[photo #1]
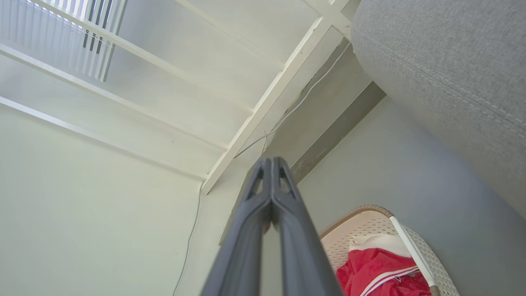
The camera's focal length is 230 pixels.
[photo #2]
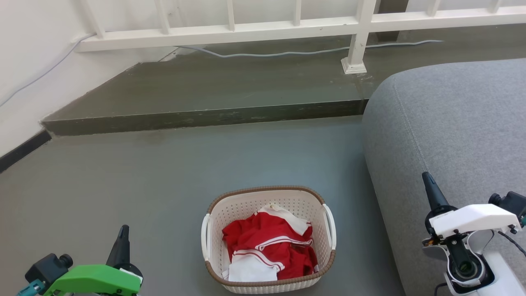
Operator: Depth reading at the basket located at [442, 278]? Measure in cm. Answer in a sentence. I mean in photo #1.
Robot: The depth of the basket located at [442, 278] is 32 cm.
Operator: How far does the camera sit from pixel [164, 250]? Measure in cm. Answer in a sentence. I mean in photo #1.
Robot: Relative to the camera, pixel [164, 250] sits at a depth of 100 cm.
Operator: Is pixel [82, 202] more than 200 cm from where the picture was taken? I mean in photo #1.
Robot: no
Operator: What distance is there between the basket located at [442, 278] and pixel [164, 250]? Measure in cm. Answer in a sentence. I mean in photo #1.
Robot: The distance of the basket located at [442, 278] from pixel [164, 250] is about 100 cm.
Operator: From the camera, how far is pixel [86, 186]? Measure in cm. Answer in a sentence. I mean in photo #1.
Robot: Pixel [86, 186] appears at a camera distance of 86 cm.
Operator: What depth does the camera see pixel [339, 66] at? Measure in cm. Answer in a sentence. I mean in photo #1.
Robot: From the lens, pixel [339, 66] is about 75 cm away.
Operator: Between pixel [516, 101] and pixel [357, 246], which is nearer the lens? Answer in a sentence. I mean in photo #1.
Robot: Out of pixel [357, 246] and pixel [516, 101], closest to the camera is pixel [516, 101].
